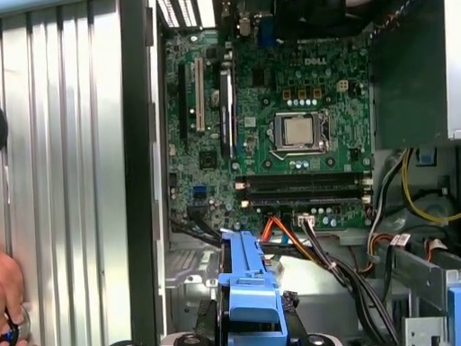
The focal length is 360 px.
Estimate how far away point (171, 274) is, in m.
0.320
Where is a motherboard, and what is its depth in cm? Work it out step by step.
Location: (270, 128)
Edge pixels: (268, 48), (270, 213)
Apparent span = sqrt((270 - 268)^2 + (213 - 48)^2) = 165 px
True span ≈ 19.8 cm
Depth = focal length * true span / apparent span = 360 * 19.8 / 165 = 43.2 cm
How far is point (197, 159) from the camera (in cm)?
42.8
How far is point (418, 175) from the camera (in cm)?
43.2
